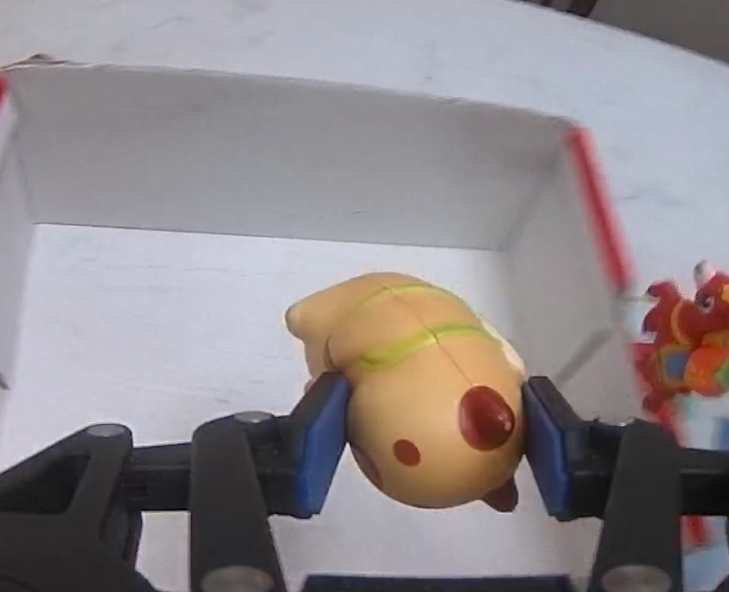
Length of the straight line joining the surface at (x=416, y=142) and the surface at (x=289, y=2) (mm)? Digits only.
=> 242
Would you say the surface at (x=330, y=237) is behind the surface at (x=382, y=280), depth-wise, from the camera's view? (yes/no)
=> Yes
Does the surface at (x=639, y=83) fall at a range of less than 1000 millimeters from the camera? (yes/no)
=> Yes
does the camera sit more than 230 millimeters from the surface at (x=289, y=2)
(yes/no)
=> Yes
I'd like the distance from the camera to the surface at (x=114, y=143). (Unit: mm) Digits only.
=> 298
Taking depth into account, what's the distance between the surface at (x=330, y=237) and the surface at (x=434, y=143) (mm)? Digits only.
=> 84
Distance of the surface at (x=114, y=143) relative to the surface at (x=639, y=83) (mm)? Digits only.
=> 437
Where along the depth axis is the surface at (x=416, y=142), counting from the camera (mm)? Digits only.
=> 315
